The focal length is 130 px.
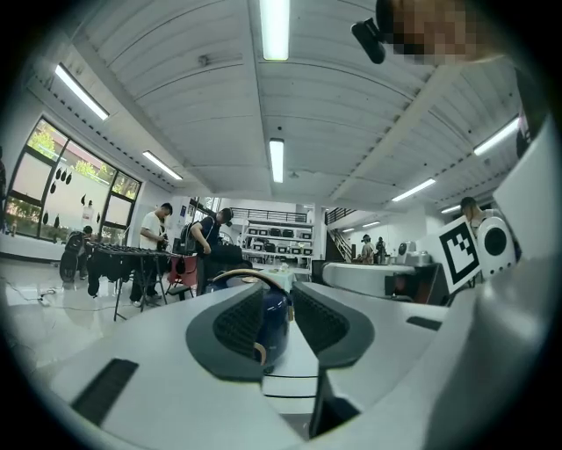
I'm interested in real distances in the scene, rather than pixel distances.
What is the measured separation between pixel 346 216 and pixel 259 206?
4.717 m

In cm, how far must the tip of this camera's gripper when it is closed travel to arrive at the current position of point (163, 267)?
206.7

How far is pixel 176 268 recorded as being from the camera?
1.777m

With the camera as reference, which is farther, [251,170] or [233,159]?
[251,170]

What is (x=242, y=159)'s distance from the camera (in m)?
2.517

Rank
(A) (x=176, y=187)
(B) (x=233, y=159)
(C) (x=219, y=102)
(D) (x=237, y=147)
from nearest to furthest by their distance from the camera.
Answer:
(C) (x=219, y=102)
(D) (x=237, y=147)
(B) (x=233, y=159)
(A) (x=176, y=187)

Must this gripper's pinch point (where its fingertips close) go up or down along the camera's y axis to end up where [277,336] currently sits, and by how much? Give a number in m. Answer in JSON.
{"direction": "down", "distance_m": 0.260}

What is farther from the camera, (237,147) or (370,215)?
(370,215)

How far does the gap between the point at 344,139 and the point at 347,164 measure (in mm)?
707

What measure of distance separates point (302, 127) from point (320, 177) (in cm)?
146.2

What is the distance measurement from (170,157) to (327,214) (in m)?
6.158

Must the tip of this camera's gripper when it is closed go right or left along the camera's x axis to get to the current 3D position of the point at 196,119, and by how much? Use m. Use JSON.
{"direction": "left", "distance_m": 1.265}

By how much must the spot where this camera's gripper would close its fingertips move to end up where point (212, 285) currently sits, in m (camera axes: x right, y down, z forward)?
(-0.208, 0.143, 0.240)

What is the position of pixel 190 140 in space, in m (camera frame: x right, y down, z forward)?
(-1.629, -1.460, 1.927)

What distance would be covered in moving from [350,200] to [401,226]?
201.1 cm

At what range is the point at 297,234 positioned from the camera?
3.626 m

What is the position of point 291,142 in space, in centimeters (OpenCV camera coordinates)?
(19.7, -129.8, 203.3)

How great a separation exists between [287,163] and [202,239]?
6.963 feet

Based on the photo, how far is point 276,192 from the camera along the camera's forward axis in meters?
4.028

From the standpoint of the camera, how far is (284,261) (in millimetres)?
7491

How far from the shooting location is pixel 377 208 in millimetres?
3713

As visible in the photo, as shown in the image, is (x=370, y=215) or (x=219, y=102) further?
(x=370, y=215)

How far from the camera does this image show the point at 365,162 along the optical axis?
209.0cm

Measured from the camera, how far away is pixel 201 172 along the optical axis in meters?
3.017

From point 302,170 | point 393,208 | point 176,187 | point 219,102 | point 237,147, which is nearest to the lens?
point 219,102

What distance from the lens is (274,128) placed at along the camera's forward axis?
5.819 ft

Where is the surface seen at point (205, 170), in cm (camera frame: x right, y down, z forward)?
(-184.5, -124.3, 292.2)
